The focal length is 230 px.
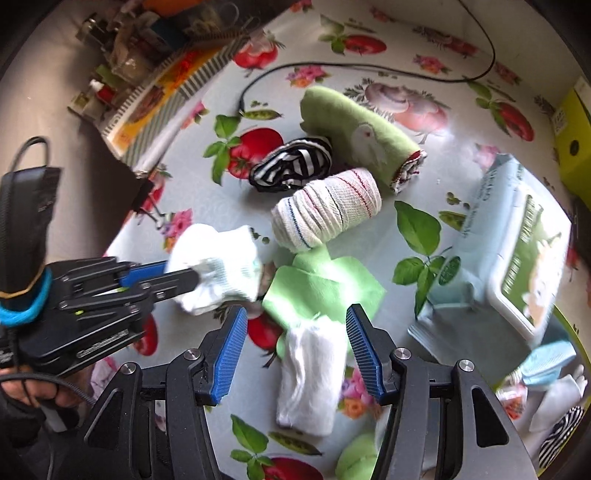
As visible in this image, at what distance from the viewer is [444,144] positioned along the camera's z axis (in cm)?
17.2

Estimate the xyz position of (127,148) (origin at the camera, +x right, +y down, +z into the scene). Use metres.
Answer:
(-0.269, -0.165, 0.264)

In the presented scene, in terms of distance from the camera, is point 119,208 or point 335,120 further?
point 119,208

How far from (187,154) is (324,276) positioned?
233 mm

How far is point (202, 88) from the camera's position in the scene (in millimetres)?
292

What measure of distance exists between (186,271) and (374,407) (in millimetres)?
187

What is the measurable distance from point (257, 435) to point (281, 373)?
3.19 inches

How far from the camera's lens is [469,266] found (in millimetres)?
111

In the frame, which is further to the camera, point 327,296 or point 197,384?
point 327,296

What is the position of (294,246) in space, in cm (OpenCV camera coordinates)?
(0.0, -0.3, 16.2)

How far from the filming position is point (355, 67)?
0.708 ft

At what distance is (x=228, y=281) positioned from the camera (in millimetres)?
164

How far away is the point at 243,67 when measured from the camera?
0.237 m

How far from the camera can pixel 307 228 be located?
15.6cm

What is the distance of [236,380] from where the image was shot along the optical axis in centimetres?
18.4

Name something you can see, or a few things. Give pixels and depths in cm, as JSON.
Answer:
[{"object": "flat green cloth", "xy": [325, 288], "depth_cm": 16.6}, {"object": "rolled green towel", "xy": [362, 133], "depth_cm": 14.5}, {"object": "rolled white cloth", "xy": [310, 373], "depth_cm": 14.7}]

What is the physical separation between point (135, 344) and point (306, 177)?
11.38 inches

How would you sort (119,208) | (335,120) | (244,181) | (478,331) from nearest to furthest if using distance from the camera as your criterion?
(478,331) → (335,120) → (244,181) → (119,208)
